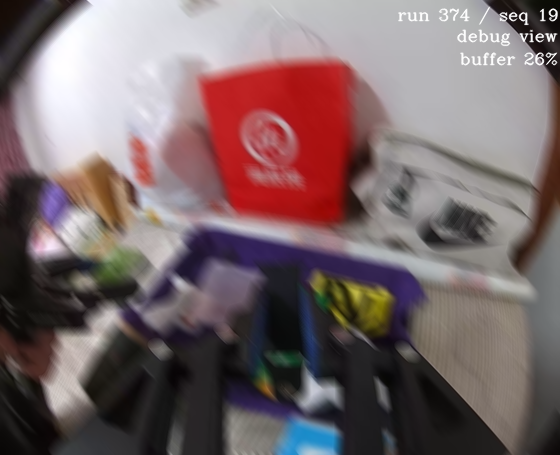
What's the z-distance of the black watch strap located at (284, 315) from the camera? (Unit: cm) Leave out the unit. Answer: 11.7
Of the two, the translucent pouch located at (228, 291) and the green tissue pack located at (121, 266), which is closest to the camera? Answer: green tissue pack
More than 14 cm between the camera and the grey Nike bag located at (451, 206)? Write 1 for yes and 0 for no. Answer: 1
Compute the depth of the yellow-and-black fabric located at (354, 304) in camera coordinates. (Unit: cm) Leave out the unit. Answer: 23.8
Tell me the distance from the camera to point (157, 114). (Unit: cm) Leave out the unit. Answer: 29.6
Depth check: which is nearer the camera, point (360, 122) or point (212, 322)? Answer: point (212, 322)
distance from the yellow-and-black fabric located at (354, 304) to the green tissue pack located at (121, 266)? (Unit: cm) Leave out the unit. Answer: 25.1
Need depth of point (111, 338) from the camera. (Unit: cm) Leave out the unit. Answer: 17.6
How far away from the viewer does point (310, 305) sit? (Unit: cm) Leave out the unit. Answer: 10.2
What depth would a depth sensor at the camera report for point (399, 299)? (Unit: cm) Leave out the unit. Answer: 23.3
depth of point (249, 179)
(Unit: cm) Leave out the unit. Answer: 37.3
